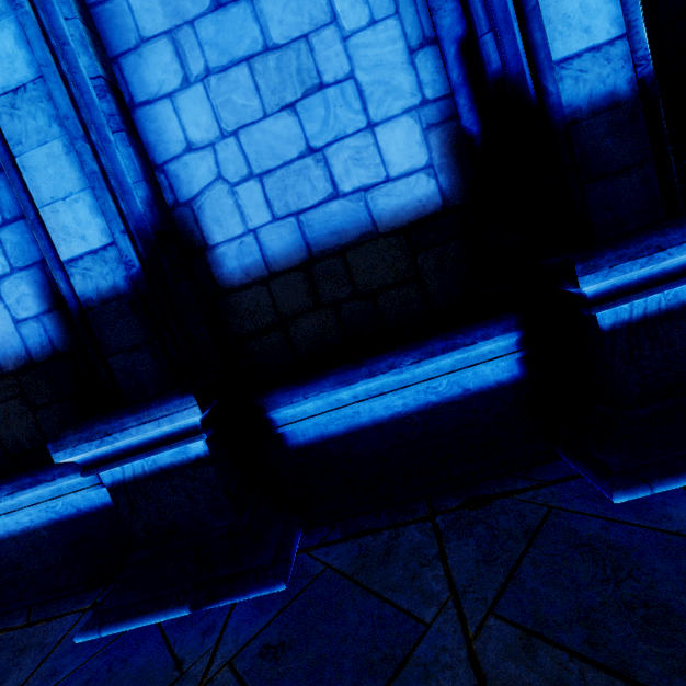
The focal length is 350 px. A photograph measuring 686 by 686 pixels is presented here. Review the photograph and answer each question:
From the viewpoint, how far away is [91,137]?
7.02ft

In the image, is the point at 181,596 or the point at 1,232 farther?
the point at 1,232

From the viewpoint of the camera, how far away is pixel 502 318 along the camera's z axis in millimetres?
2149

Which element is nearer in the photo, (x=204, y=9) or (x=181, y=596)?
(x=181, y=596)

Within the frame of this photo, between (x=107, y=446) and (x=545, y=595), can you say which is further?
(x=107, y=446)

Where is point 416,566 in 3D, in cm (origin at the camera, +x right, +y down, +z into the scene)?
(38, 114, 179)

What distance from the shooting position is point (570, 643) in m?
1.24

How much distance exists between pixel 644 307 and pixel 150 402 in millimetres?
2747

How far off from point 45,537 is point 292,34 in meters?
4.11

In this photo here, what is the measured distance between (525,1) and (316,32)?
122 cm

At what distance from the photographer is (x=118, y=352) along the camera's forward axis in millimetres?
2293

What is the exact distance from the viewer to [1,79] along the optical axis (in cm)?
206

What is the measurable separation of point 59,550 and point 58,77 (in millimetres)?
3348

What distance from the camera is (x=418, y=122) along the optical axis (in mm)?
2306

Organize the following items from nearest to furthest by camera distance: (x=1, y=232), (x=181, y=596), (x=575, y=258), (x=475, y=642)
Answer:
(x=475, y=642) < (x=575, y=258) < (x=181, y=596) < (x=1, y=232)

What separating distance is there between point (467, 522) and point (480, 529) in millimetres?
94

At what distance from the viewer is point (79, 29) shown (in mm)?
2151

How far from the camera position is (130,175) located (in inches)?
88.9

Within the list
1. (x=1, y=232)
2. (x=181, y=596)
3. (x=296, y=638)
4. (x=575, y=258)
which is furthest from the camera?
(x=1, y=232)

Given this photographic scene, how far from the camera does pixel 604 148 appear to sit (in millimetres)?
1933

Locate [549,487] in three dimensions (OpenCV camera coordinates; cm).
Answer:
(118, 82, 201)

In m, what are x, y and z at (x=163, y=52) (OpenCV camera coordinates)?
(-1.19, -1.92, 2.33)

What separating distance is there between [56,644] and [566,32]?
4.56m
